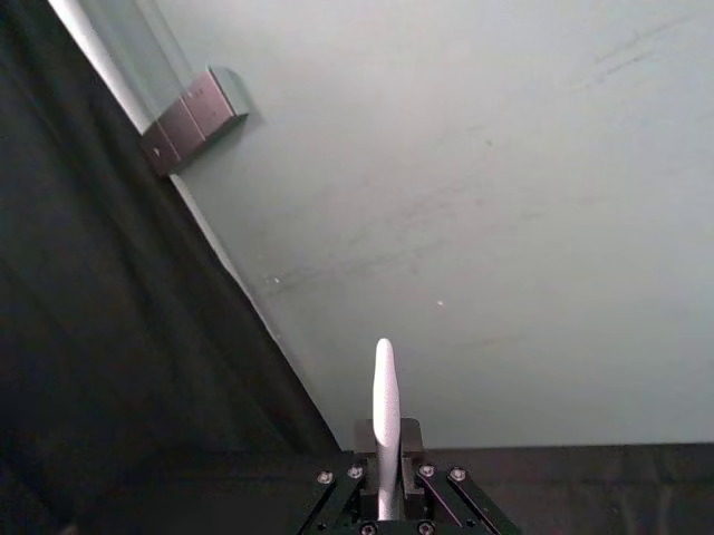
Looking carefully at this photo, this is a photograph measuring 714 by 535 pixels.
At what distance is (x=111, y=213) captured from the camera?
2.773ft

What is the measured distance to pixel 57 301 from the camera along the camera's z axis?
2.562 ft

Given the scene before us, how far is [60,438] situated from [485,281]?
2.559 feet

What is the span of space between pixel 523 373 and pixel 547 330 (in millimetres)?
96

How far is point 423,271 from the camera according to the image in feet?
2.388

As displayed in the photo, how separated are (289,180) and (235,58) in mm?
213

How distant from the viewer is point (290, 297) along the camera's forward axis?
2.957 ft

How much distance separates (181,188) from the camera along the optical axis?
899 millimetres

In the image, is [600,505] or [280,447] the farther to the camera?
[280,447]

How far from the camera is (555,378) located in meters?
0.699

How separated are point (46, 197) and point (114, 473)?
524mm

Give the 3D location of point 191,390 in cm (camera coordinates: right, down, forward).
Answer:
(-34.1, 25.3, 90.3)

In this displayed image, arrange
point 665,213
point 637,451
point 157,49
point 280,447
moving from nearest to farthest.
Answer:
point 637,451 → point 665,213 → point 157,49 → point 280,447

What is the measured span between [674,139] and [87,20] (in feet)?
3.208

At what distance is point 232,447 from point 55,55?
33.07 inches

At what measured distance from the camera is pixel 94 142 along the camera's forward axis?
0.830m

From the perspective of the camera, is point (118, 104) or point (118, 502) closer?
point (118, 502)

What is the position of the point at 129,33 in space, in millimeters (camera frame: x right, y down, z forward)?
(-411, -426, 789)

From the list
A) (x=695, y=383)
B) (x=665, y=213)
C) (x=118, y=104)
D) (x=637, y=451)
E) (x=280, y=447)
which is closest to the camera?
(x=637, y=451)

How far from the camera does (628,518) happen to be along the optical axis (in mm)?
308

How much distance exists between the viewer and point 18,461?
72.4cm

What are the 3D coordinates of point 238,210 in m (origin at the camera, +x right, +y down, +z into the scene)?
(-0.233, -0.115, 0.864)

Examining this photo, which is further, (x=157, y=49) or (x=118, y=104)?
(x=118, y=104)
